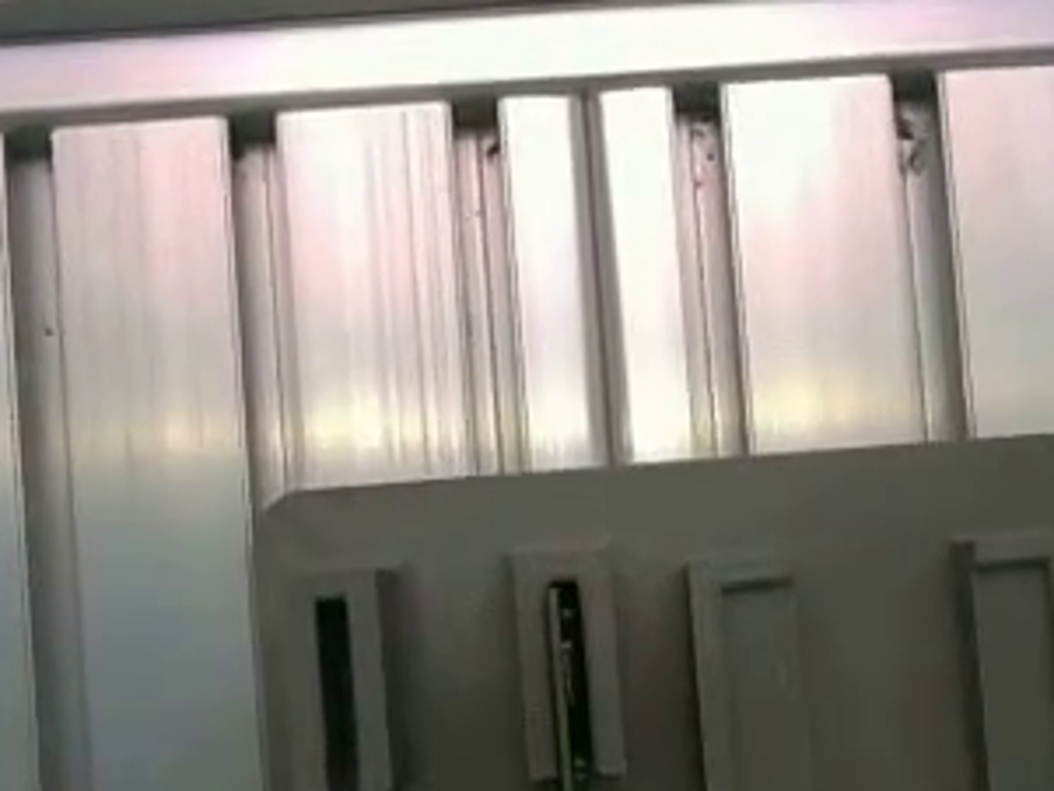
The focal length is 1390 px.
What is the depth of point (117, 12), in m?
0.25
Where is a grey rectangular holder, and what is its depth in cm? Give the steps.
Pixel: (751, 673)
Edge pixels: (702, 739), (807, 730)
Apparent size = sqrt((807 - 702)^2 + (739 - 730)^2) = 105 px
Actual size: about 1.8 cm
Distance = focal length * actual size / apparent size = 1390 * 1.8 / 105 = 23.8 cm
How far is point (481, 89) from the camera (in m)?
0.25
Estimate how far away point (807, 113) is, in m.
0.25
